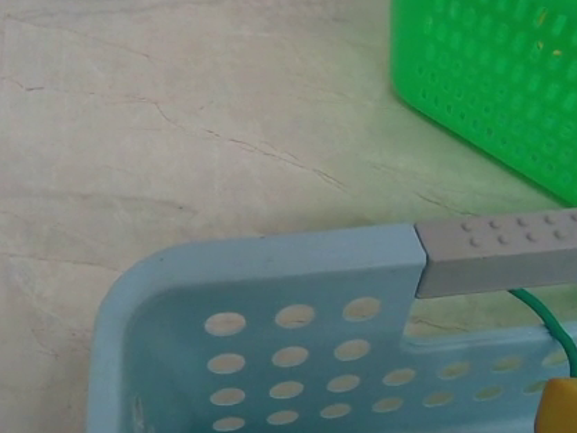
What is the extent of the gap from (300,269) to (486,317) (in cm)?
12.1

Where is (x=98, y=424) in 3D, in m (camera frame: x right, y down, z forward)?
(-0.030, 0.033, 0.086)

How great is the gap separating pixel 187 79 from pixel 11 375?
17.4 centimetres

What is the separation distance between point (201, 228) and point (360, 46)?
16.7cm

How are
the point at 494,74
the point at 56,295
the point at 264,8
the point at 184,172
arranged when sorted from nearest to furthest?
the point at 56,295 < the point at 494,74 < the point at 184,172 < the point at 264,8

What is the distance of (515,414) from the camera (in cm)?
16.9

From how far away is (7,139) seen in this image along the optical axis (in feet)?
0.798

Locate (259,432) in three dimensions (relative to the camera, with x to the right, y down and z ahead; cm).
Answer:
(-0.8, 6.0, 15.2)

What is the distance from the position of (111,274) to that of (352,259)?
12.1 cm

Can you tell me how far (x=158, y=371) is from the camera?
116 mm

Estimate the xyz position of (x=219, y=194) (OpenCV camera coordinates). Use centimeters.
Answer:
(-3.0, -1.0, 23.1)

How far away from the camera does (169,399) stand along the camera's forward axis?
0.127 m

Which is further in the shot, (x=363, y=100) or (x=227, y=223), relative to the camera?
(x=363, y=100)

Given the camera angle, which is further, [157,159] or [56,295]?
[157,159]

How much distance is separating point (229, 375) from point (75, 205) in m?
0.125

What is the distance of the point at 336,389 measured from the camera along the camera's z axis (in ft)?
0.464

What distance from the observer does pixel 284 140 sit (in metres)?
0.259

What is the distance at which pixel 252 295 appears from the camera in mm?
108

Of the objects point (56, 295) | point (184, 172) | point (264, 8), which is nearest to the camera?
point (56, 295)

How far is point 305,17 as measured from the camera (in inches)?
13.41

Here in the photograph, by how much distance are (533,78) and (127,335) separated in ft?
0.578

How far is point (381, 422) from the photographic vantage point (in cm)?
15.9

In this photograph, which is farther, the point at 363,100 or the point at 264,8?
the point at 264,8
